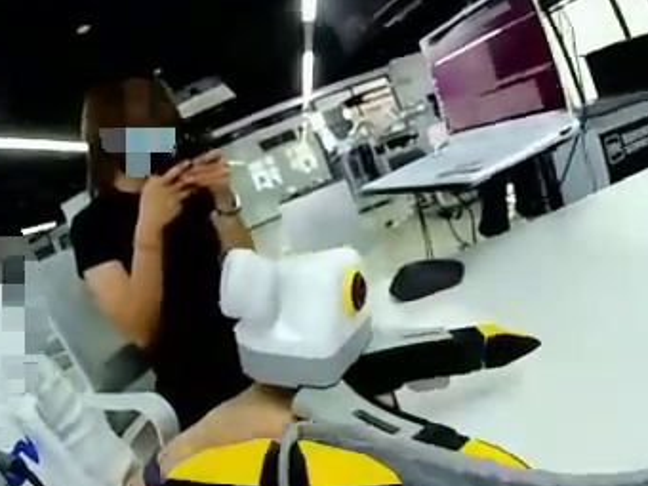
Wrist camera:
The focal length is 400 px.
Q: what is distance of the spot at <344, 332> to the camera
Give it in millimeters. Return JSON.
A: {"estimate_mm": 200}
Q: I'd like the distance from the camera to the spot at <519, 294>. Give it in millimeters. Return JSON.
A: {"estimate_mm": 406}
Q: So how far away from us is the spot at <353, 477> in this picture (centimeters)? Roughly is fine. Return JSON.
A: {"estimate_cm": 8}
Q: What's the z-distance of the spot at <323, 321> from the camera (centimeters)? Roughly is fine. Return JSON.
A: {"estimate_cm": 20}
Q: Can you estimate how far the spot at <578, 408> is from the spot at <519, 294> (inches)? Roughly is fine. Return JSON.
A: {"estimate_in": 8}
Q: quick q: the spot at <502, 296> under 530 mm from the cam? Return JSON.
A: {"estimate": true}
